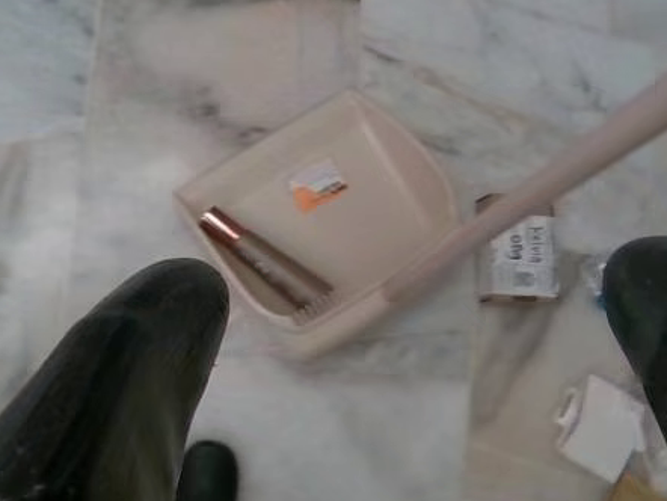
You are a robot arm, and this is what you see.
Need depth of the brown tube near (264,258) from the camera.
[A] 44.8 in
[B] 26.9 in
B
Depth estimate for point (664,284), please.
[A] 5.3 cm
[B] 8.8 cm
B
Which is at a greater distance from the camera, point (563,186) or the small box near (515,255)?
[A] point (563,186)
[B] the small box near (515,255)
B
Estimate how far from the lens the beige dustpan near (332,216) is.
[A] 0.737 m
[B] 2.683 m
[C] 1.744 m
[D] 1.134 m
A
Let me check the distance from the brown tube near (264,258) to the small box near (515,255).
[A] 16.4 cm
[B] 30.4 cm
B
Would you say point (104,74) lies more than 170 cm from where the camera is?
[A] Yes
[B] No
B
